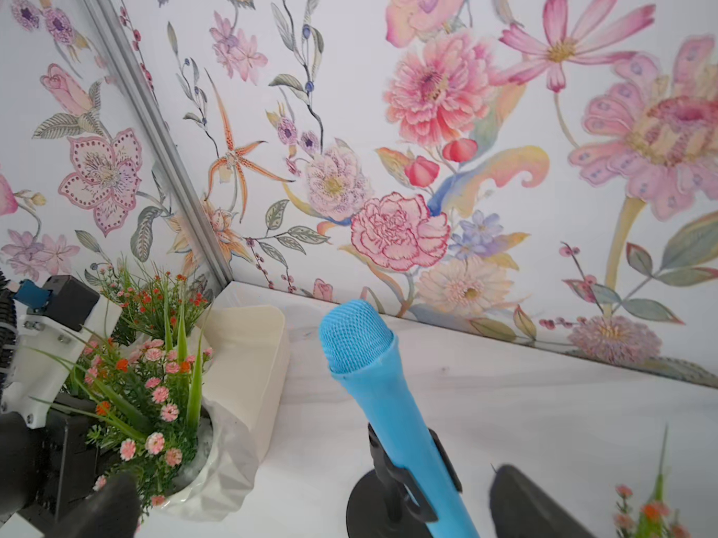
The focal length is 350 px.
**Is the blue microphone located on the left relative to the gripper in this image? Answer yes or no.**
No

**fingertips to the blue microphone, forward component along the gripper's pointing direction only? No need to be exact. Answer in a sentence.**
Along where the gripper points, the separation between its tips and the blue microphone is 120 mm.

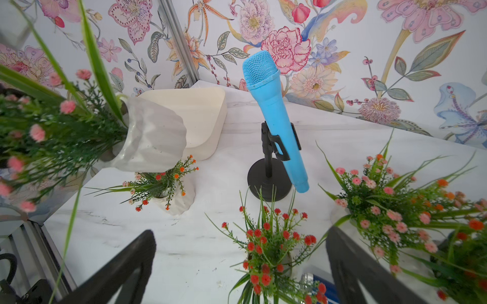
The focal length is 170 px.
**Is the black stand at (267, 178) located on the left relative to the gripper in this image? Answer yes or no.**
No

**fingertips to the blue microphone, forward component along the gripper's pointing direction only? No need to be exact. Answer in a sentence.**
Along where the gripper points, the separation between its tips and the blue microphone is 172 mm.

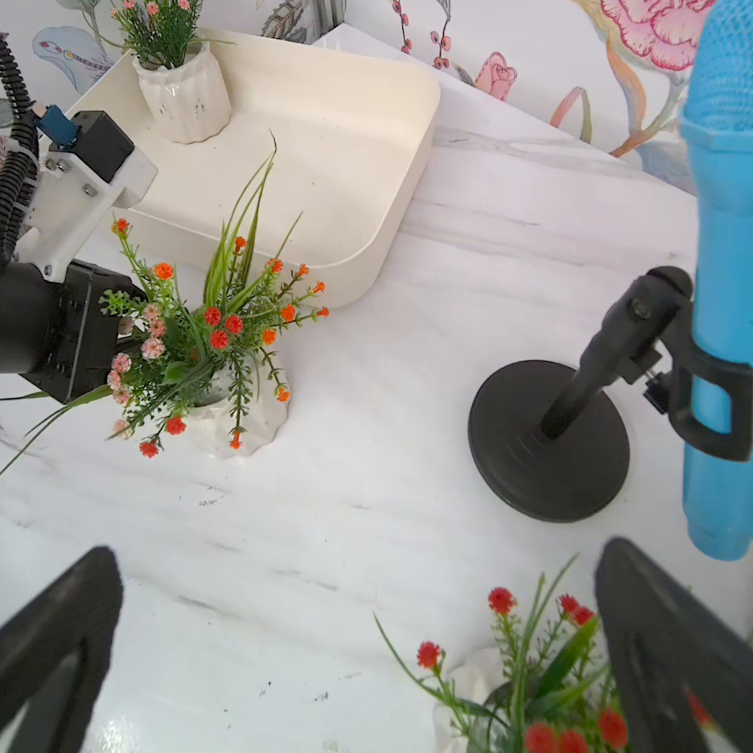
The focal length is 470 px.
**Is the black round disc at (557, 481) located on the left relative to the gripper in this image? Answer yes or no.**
No

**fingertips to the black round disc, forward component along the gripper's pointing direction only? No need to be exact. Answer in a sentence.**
Along where the gripper points, the separation between its tips and the black round disc is 186 mm.

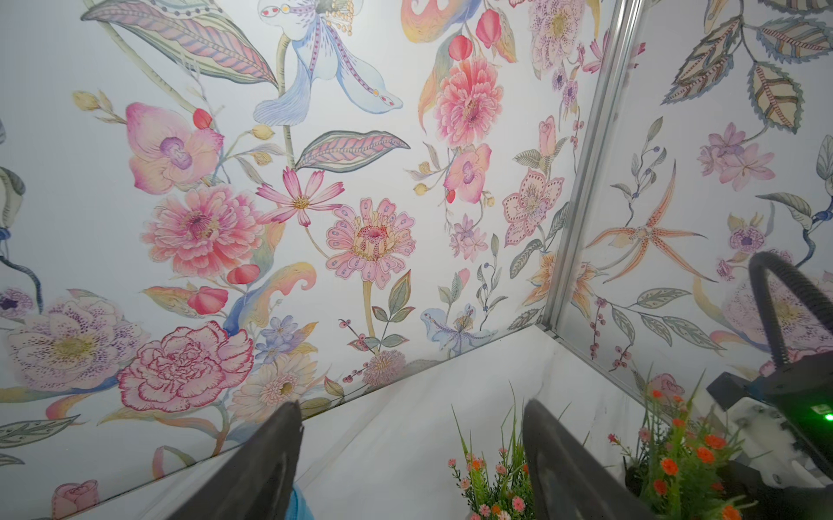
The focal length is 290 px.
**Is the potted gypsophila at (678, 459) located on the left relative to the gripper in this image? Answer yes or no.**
No

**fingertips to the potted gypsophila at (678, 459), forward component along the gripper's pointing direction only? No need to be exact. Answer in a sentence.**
Along where the gripper points, the separation between its tips and the potted gypsophila at (678, 459) is 78 mm.

